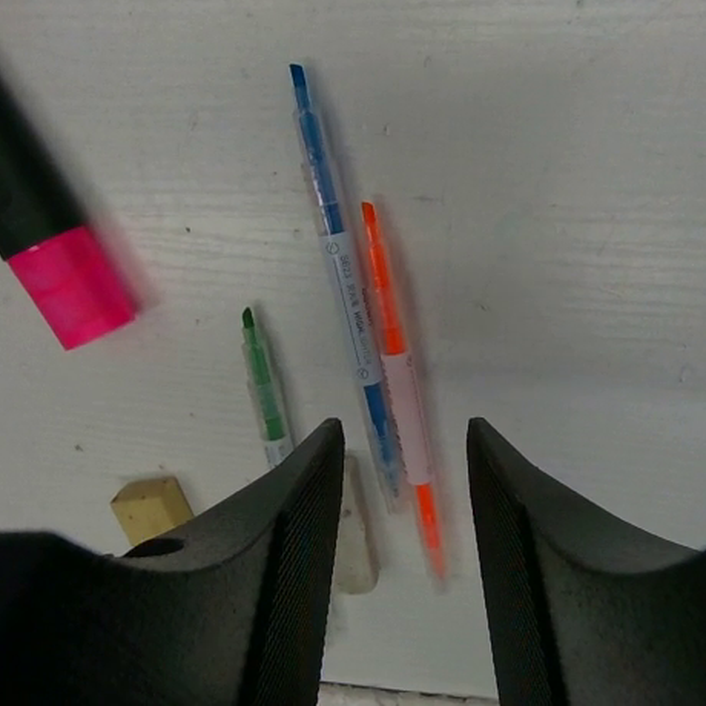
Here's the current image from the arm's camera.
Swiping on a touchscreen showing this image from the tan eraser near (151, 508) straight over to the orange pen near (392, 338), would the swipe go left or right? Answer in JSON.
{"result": "right"}
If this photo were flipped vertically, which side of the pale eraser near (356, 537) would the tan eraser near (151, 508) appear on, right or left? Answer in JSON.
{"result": "left"}
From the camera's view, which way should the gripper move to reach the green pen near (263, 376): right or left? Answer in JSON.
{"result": "left"}
